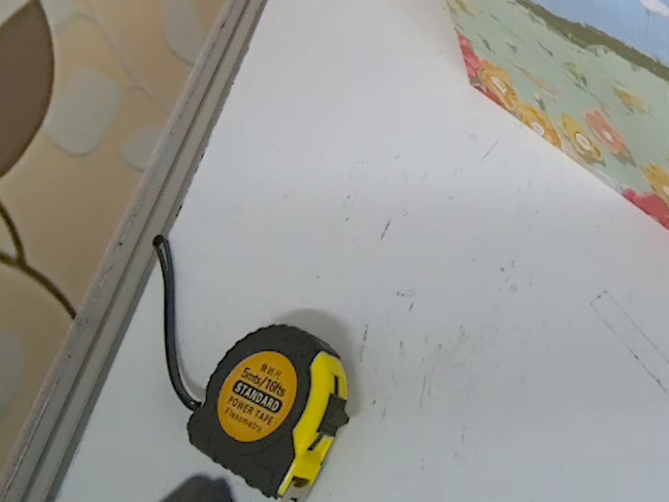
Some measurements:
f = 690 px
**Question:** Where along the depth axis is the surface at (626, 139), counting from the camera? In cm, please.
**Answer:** approximately 35.0 centimeters

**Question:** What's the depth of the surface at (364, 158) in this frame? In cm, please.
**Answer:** approximately 49.2 centimeters

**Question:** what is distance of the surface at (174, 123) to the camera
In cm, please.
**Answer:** approximately 63.1 centimeters

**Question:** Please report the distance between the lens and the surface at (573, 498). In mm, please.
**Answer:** approximately 350 millimeters

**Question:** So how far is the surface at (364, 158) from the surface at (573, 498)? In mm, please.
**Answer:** approximately 246 millimeters

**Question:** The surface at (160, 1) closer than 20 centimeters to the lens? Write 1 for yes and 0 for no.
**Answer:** 0

